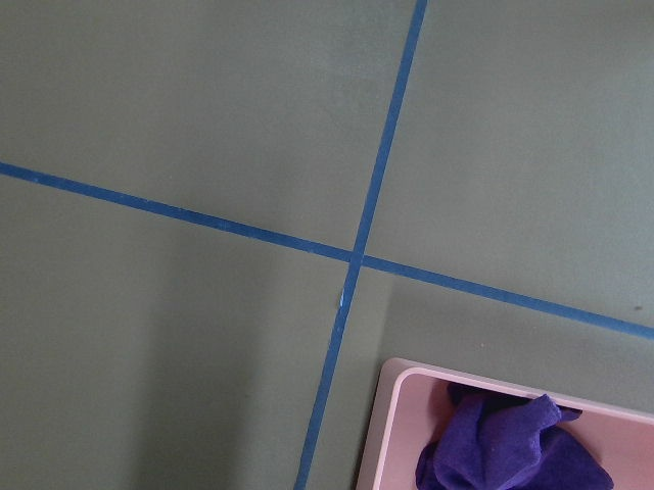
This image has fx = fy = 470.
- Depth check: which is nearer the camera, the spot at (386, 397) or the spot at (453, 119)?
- The spot at (386, 397)
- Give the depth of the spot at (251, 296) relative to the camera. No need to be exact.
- 41 centimeters
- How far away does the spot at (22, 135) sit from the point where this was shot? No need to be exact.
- 41 centimeters
